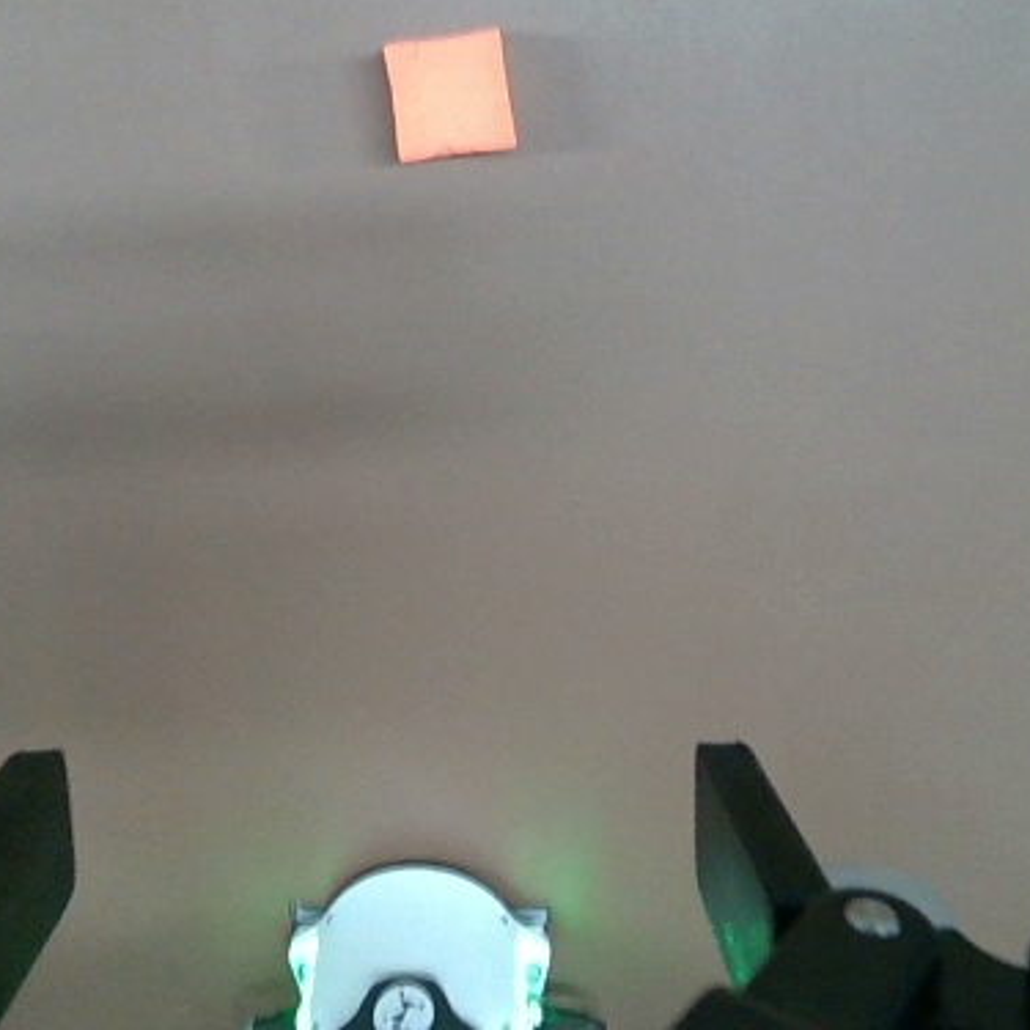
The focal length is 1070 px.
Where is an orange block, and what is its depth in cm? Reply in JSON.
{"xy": [451, 81], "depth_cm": 57.1}
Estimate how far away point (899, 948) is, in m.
0.098
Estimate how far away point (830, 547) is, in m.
0.672
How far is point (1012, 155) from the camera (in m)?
0.599
